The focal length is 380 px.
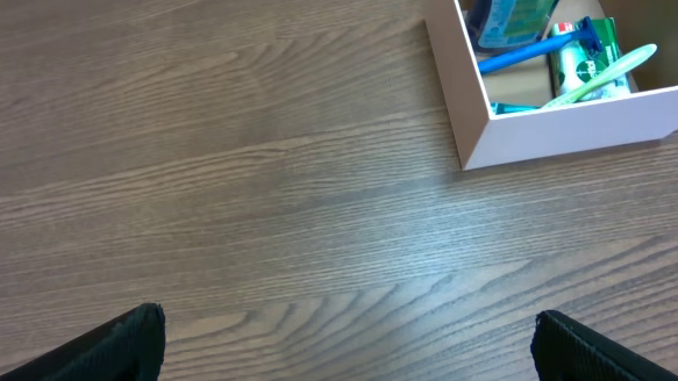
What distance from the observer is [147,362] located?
0.088 m

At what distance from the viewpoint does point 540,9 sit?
324 millimetres

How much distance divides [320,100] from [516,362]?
30.1 centimetres

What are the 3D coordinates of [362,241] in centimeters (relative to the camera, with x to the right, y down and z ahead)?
(2.1, 4.6, 34.4)

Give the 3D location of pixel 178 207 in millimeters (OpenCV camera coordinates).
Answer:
(-159, 17, 379)

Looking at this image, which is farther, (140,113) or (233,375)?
(140,113)

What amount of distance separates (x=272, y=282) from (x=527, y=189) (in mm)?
246

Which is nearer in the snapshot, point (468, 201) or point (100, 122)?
point (468, 201)

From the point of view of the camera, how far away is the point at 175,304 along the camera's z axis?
34.9 cm

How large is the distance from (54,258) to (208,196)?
16.5cm

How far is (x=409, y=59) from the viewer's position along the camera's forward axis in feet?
1.304

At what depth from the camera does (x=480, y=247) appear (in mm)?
328

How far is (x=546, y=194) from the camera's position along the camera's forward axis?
0.334m

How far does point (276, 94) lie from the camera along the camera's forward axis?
1.331ft

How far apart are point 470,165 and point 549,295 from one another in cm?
12.8

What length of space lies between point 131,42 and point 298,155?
26.4 cm

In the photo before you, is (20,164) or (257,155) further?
(20,164)

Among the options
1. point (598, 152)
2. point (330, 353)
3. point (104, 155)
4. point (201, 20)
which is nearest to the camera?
point (330, 353)

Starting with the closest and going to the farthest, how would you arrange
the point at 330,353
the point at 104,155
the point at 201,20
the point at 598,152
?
the point at 330,353, the point at 598,152, the point at 104,155, the point at 201,20

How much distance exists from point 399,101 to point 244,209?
0.617 ft

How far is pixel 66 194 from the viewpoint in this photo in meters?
0.401

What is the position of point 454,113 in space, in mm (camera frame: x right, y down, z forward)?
(107, -72, 348)

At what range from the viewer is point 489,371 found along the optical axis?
297 mm
